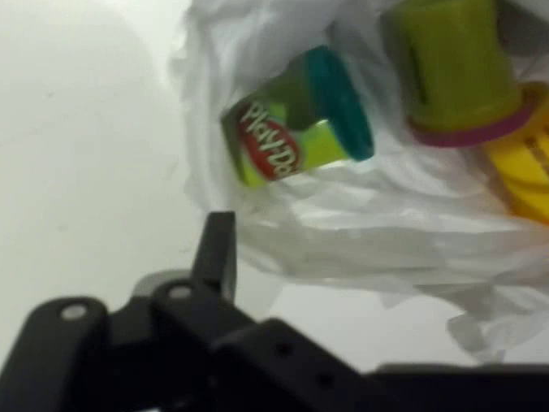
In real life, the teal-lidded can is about 0.057 meters long.
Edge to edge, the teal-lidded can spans 0.040 meters.
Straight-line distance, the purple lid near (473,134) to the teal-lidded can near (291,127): 0.069 meters.
